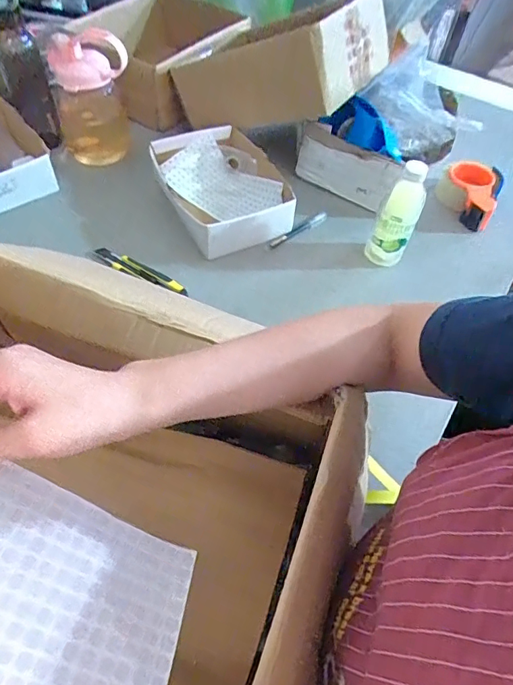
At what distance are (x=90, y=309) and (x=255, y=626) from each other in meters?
0.30

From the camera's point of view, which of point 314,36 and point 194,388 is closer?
point 194,388

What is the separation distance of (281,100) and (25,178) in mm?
517

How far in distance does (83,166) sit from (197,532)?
735 mm

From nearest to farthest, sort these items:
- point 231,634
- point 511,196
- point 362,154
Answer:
point 231,634, point 362,154, point 511,196

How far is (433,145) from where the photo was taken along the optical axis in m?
0.84

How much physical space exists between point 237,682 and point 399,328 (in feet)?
0.99

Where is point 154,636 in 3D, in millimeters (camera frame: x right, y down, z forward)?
(-68, 196, 311)

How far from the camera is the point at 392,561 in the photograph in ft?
0.87

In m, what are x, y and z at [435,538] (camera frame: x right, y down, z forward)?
(0.091, 0.100, 0.239)

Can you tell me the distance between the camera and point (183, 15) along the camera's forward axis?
1.04 meters

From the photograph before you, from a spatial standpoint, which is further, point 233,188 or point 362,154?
point 233,188

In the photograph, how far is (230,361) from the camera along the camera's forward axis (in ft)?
1.14

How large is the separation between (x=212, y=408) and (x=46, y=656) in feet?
0.57

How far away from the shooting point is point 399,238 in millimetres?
695

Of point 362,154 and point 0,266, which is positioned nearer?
point 0,266

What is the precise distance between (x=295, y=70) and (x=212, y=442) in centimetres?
69.5

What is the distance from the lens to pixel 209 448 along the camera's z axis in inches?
17.57

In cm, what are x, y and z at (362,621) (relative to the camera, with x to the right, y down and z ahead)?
(6.2, 16.4, 27.5)

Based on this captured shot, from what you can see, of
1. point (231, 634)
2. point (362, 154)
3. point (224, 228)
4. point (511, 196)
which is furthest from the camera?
point (511, 196)

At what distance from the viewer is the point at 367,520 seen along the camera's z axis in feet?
1.68

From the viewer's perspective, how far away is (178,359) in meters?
0.34

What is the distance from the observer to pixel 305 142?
0.83m
